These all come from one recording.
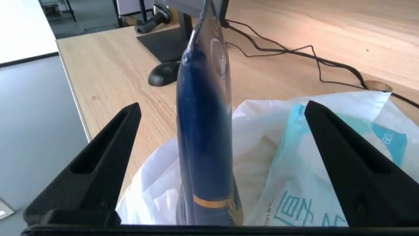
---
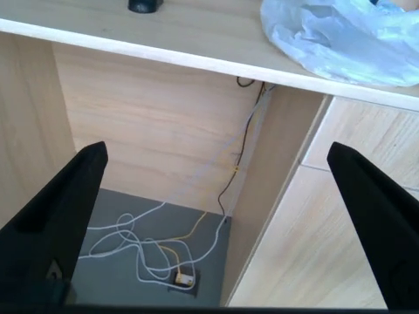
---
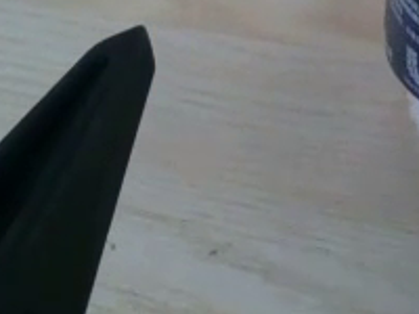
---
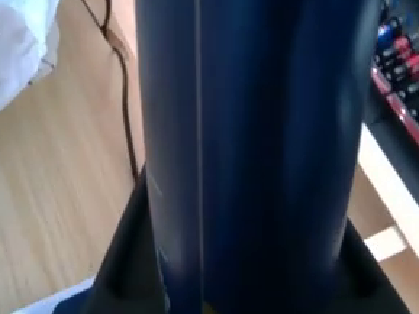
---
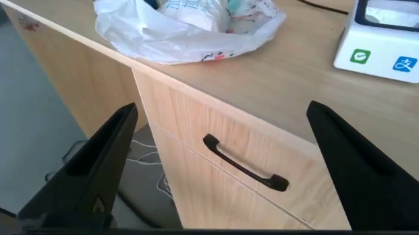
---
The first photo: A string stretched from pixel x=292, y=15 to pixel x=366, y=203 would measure 52 cm.
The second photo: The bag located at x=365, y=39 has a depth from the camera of 33 cm.
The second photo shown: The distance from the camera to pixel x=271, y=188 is 63 cm.
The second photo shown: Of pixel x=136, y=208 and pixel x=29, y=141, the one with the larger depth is pixel x=136, y=208.
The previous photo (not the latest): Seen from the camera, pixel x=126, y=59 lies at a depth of 53 cm.
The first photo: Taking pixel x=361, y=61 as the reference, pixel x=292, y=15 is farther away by 7 cm.
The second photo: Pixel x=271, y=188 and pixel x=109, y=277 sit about 82 cm from each other.
